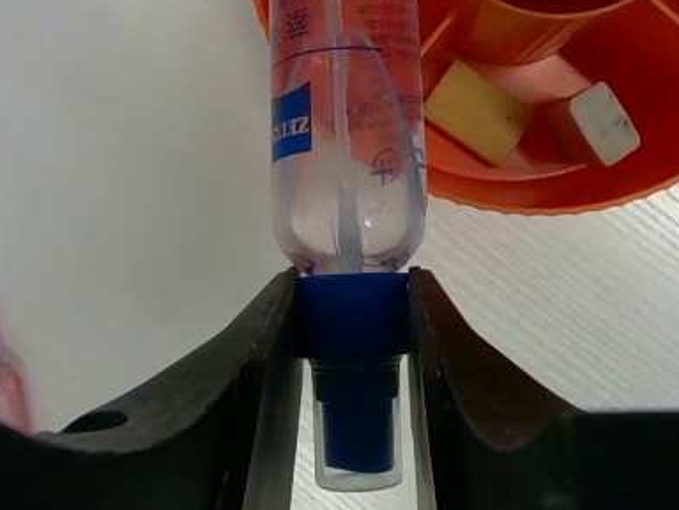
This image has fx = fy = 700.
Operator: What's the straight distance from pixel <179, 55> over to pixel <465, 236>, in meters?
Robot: 0.131 m
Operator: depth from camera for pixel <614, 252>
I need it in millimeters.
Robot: 262 mm
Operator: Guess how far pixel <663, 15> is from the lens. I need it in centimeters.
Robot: 15.9 cm
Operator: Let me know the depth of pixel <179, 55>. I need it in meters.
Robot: 0.270 m
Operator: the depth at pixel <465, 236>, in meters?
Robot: 0.268 m
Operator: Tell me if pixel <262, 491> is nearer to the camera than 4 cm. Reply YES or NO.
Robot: NO
